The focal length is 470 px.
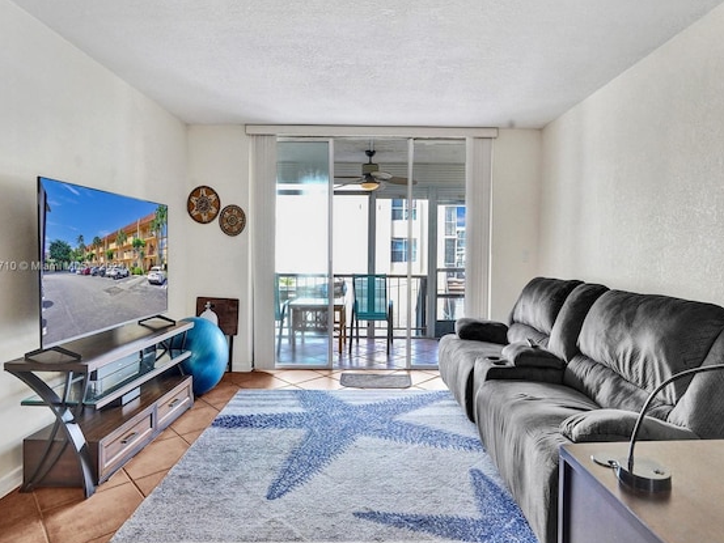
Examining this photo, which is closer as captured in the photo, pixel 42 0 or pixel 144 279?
pixel 42 0

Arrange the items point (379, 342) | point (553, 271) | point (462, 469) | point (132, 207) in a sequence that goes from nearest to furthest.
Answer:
point (462, 469), point (132, 207), point (553, 271), point (379, 342)

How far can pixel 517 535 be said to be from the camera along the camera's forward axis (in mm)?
2012

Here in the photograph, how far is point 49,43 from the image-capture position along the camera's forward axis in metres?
2.67

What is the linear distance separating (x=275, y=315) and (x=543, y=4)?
11.8 feet

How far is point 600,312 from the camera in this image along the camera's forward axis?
2642 millimetres

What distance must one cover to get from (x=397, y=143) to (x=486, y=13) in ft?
9.19

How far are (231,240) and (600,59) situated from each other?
351 centimetres

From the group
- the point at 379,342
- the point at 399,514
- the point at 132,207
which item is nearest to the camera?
the point at 399,514

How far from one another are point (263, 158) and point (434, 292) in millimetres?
2555

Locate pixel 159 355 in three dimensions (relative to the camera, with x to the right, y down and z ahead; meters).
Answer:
(-1.48, 0.61, 3.49)

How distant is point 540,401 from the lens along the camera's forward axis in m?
2.38

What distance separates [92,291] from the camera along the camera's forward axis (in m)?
2.72

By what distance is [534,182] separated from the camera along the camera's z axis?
4.73m

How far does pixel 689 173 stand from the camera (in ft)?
8.10

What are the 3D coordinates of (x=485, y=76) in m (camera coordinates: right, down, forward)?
(0.86, -1.37, 3.24)

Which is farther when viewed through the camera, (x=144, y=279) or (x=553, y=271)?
(x=553, y=271)

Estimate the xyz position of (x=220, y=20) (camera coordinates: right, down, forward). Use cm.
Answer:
(-75, -134, 251)

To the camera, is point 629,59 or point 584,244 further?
point 584,244

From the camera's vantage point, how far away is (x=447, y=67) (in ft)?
10.1

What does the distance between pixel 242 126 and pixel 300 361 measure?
2.47 m

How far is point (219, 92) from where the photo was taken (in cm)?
367

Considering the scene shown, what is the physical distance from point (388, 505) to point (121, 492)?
1358 millimetres
